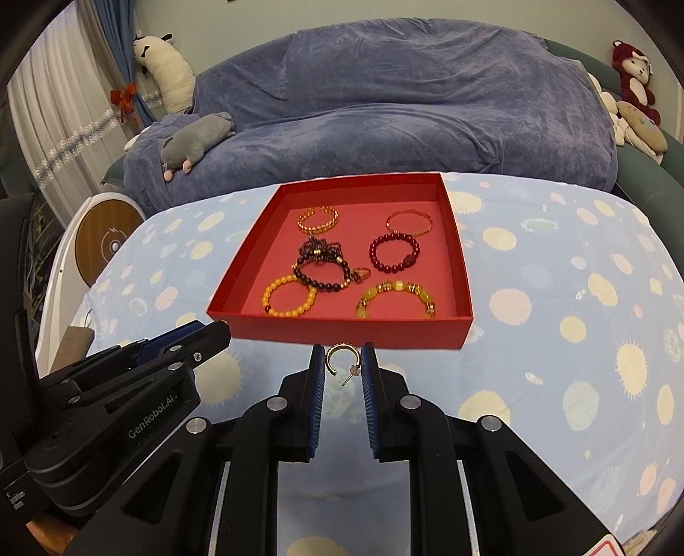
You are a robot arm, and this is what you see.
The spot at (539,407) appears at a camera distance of 16.1 centimeters.
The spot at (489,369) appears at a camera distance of 19.7 centimeters.
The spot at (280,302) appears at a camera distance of 29.2 centimeters.
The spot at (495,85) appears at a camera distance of 75.9 centimeters.
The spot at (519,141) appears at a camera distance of 64.5 centimeters.
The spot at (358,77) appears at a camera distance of 92.4 centimeters.
